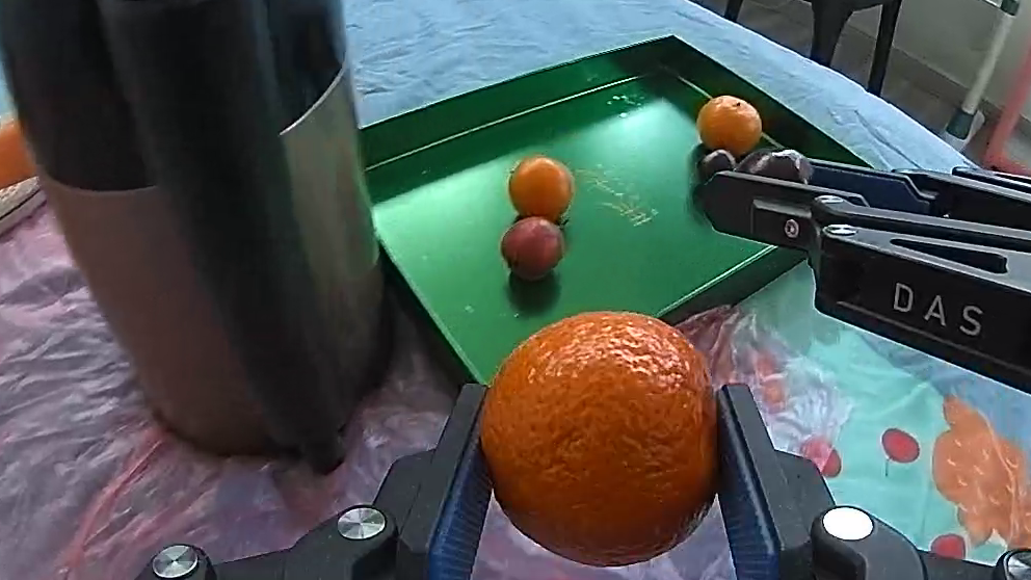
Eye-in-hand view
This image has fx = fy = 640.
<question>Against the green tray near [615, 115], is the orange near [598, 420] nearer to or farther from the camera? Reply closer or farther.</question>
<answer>closer</answer>
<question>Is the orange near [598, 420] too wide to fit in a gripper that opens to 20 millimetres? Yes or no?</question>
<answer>yes</answer>
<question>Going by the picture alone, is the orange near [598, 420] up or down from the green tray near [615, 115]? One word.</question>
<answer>down</answer>
